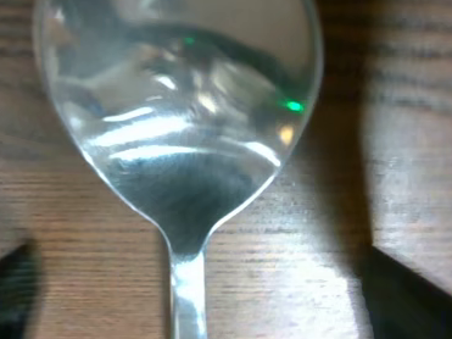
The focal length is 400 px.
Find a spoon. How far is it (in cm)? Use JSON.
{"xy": [177, 31], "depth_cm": 6.2}
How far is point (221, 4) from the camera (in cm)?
6.1
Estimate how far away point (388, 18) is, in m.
0.067
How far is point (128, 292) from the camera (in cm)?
10.2
